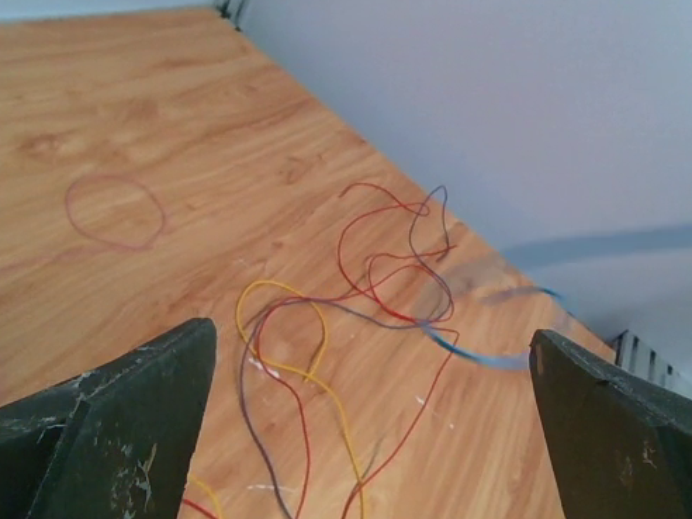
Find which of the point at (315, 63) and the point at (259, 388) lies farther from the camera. the point at (315, 63)
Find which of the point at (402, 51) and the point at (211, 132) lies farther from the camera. the point at (402, 51)
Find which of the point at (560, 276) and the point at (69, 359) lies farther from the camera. the point at (560, 276)
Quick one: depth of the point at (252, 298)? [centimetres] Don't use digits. forty-six centimetres
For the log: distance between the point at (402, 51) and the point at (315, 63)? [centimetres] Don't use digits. fourteen centimetres
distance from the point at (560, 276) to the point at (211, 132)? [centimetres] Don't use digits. forty-nine centimetres
